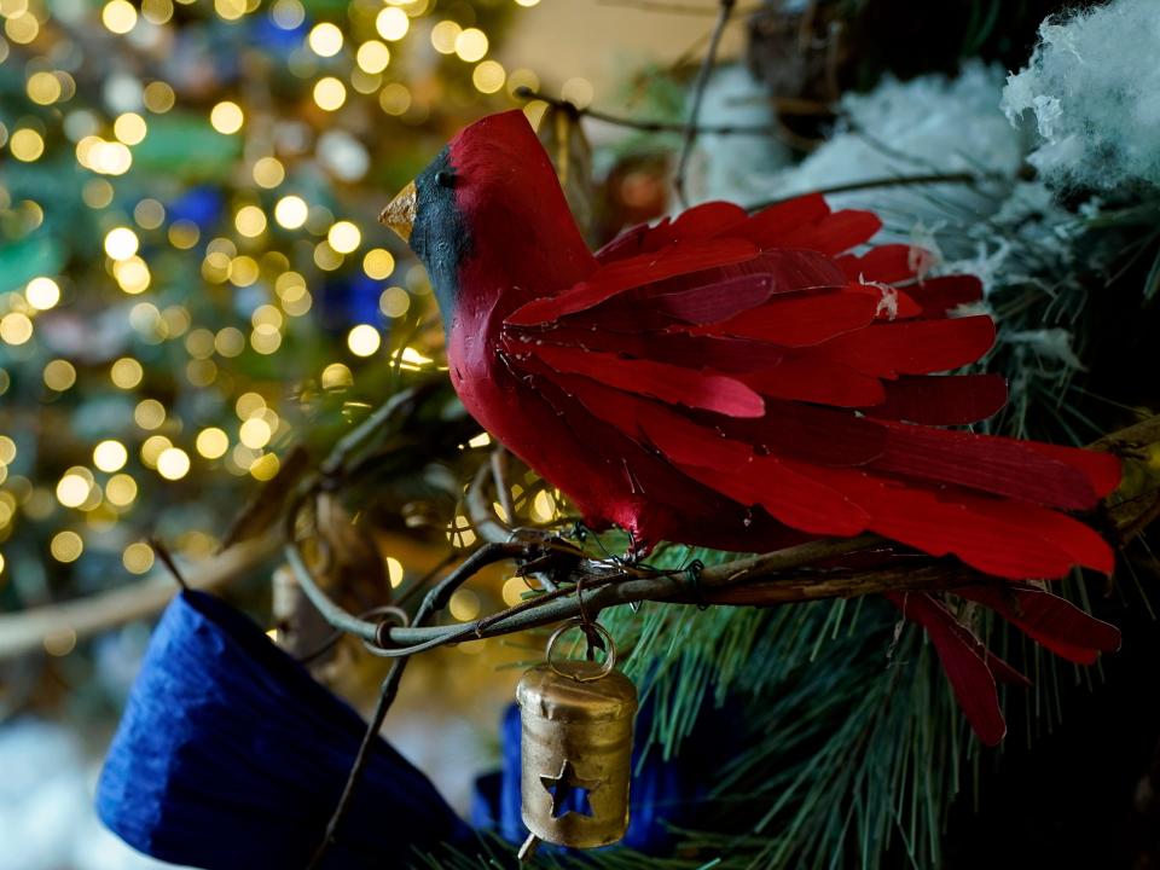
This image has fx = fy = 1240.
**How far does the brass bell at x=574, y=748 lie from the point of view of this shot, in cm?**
32.2cm, roughly.

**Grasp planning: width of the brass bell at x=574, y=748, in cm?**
Something like 2.9cm.

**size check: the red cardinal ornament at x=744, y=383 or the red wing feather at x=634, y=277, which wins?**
The red cardinal ornament is bigger.

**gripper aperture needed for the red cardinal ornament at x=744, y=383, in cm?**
About 10.0cm.

